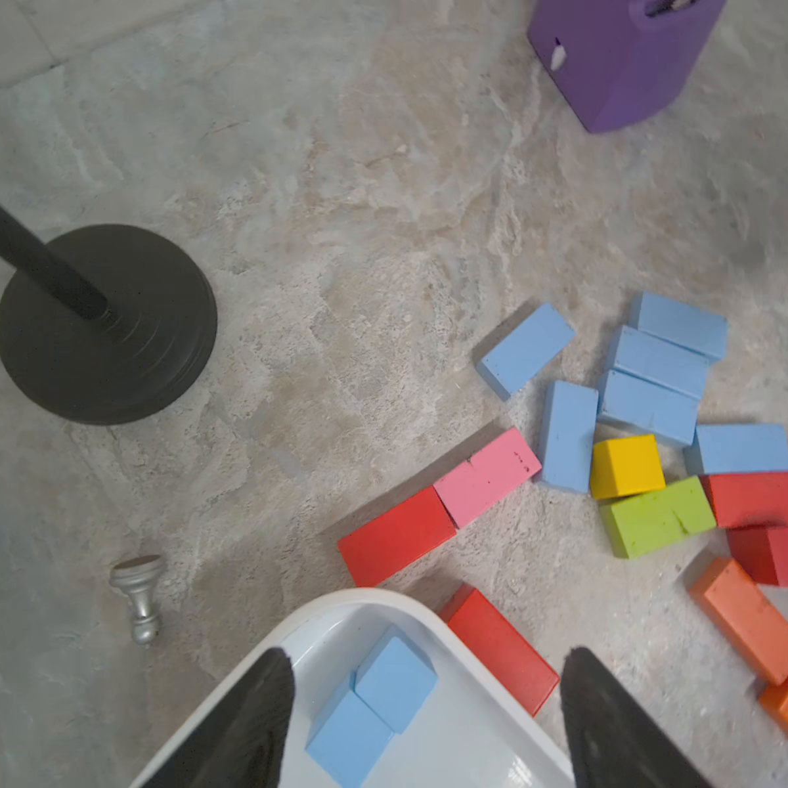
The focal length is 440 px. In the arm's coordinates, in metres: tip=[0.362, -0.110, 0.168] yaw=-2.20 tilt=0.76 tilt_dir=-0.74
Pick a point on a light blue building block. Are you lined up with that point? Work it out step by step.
Light blue building block: pixel (542, 335)
Spot straight below the gripper: (405, 606)
Error right in the image ≈ 0.084 m
Error up in the image ≈ 0.140 m
Image right, in the arm's axes = (cos(yaw), sin(yaw)) = (cos(-2.20), sin(-2.20)) = (-0.589, -0.808)
Image up, in the arm's axes = (-sin(yaw), cos(yaw)) = (0.808, -0.589)
Move = error right × image right + error up × image up = 0.084 × (-0.589, -0.808) + 0.140 × (0.808, -0.589) = (0.064, -0.150) m
Goal = tip + move = (0.362, -0.110) + (0.064, -0.150) = (0.426, -0.260) m
Distance to move = √(0.064² + (-0.150)²) = 0.163 m
Lined up (within 0.02 m)? 0.163 ≥ 0.02, so no
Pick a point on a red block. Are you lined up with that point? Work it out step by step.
Red block: pixel (402, 534)
Spot straight below the gripper: (405, 606)
Error right in the image ≈ 0.000 m
Error up in the image ≈ 0.029 m
Image right, in the arm's axes = (cos(yaw), sin(yaw)) = (cos(-2.20), sin(-2.20)) = (-0.589, -0.808)
Image up, in the arm's axes = (-sin(yaw), cos(yaw)) = (0.808, -0.589)
Move = error right × image right + error up × image up = 0.000 × (-0.589, -0.808) + 0.029 × (0.808, -0.589) = (0.023, -0.017) m
Goal = tip + move = (0.362, -0.110) + (0.023, -0.017) = (0.385, -0.127) m
Distance to move = √(0.023² + (-0.017)²) = 0.029 m
Lined up (within 0.02 m)? 0.029 ≥ 0.02, so no
